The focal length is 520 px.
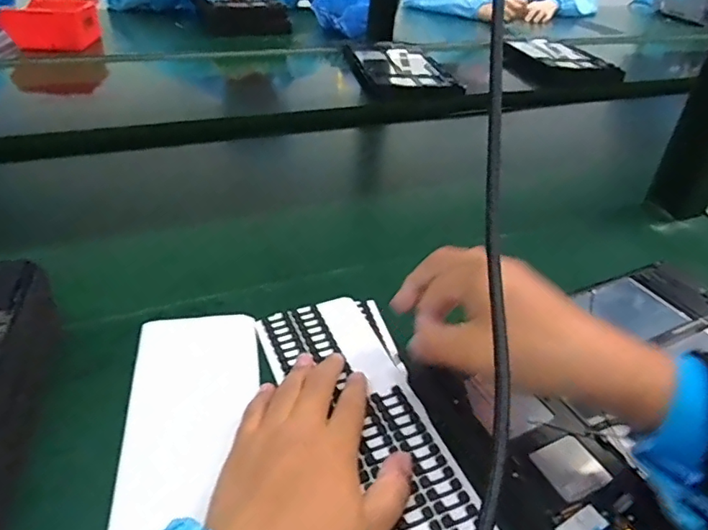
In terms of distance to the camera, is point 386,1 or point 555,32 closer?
point 386,1

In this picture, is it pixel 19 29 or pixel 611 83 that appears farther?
pixel 611 83

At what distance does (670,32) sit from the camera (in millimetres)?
1356

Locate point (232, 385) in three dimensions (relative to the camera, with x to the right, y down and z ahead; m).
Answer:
(-0.104, 0.100, 0.456)

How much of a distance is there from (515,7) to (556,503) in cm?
118.7

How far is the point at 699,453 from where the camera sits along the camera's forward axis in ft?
0.73

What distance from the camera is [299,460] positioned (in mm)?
253

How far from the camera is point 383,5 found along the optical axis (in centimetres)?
96.3

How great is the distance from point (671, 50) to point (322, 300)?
128.0 cm

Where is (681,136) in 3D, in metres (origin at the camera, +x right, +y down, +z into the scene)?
(0.319, -0.126, 0.507)

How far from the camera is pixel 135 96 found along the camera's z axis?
115.7 centimetres

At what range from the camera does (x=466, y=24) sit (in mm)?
1299

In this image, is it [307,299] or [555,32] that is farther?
[555,32]

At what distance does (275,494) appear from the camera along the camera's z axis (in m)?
0.24

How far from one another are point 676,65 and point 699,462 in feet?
4.42

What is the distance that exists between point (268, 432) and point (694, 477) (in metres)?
0.19

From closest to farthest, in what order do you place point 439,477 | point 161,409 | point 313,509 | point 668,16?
point 313,509 < point 439,477 < point 161,409 < point 668,16

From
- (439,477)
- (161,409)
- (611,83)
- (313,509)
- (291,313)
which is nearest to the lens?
(313,509)

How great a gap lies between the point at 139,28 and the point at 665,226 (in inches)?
42.85

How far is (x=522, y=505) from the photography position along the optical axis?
10.23 inches

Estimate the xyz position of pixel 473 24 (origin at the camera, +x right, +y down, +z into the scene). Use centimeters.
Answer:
(30.5, -61.4, 128.4)

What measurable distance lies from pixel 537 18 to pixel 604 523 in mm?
1318

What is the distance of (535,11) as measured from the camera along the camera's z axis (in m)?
1.28
